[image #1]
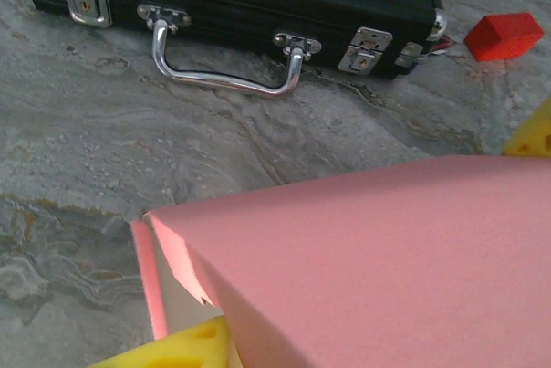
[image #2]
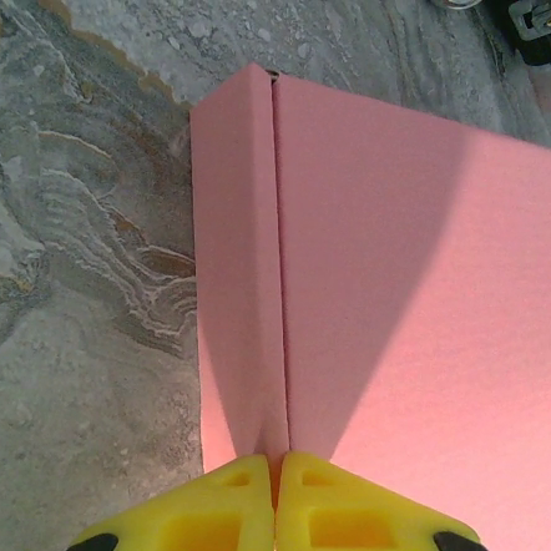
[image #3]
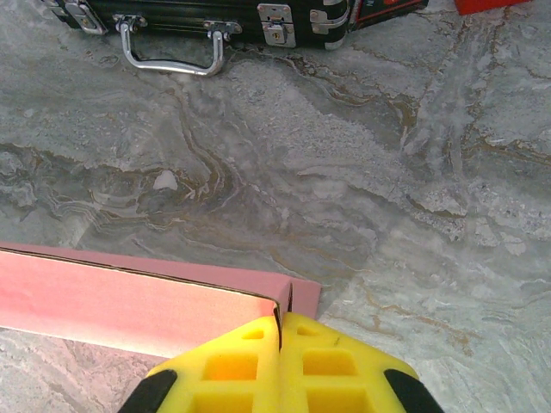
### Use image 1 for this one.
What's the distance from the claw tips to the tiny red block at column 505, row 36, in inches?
14.4 inches

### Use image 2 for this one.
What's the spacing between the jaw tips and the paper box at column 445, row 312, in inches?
2.3 inches

